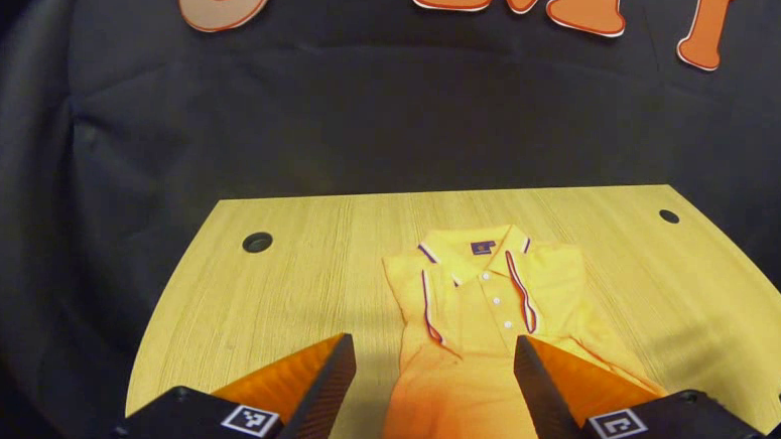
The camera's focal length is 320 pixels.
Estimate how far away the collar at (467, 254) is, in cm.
51.1
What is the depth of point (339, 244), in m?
0.509
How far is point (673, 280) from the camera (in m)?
0.437
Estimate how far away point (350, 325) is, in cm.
37.3
